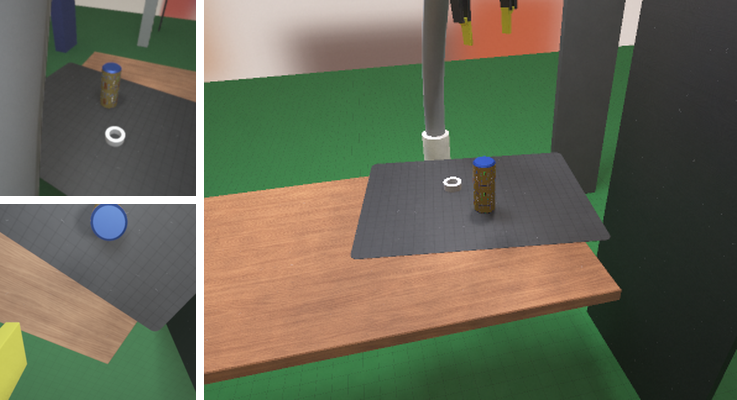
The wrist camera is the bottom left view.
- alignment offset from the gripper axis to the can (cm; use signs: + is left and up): 2.1, 2.2
